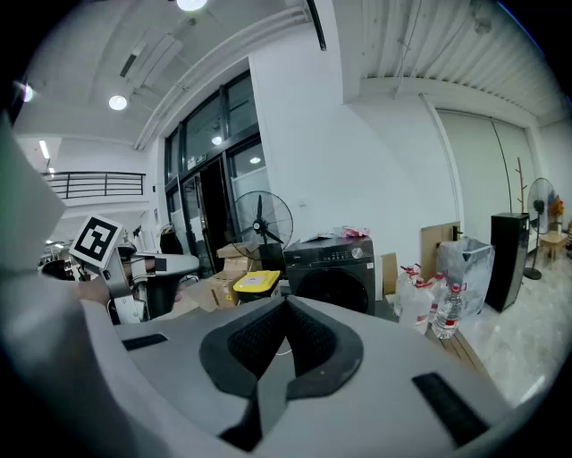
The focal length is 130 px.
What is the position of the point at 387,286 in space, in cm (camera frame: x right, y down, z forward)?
(116.2, 64.7, 128.7)

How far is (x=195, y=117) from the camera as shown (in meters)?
2.623

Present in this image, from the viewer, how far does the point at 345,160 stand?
134.8 centimetres

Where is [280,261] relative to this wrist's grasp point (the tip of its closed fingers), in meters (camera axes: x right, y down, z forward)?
(-0.091, 0.402, 1.849)

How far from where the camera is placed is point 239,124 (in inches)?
85.83

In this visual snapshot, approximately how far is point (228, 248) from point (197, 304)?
1.092m

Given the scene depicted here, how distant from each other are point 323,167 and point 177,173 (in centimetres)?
366.0

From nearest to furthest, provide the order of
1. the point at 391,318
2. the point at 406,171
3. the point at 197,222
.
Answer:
the point at 391,318
the point at 406,171
the point at 197,222

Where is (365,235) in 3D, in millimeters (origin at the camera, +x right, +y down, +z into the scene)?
(524, 34, 833)

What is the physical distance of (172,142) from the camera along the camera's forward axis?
308.5cm

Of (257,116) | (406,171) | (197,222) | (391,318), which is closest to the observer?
(391,318)

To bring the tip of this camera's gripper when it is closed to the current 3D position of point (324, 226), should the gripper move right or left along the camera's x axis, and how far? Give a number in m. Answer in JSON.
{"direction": "right", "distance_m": 0.447}

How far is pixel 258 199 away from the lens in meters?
1.434

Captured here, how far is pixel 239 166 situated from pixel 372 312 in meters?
2.698

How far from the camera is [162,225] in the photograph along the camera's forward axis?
303.2 centimetres

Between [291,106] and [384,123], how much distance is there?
1198 mm

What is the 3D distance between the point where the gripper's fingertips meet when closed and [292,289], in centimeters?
92.0

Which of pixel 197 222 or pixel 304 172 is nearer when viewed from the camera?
pixel 304 172

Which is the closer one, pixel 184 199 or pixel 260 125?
pixel 260 125

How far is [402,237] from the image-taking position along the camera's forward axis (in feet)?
4.042

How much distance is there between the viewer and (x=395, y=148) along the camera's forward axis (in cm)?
112.4

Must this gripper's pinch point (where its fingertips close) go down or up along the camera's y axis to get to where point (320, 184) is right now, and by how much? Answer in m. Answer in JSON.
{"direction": "up", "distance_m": 0.581}

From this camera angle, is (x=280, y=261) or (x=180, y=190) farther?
(x=180, y=190)

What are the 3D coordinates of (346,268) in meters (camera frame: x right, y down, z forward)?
(0.361, 0.231, 0.767)

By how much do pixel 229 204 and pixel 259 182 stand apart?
693 mm

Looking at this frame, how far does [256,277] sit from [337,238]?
0.819 metres

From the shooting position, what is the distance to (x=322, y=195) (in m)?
1.496
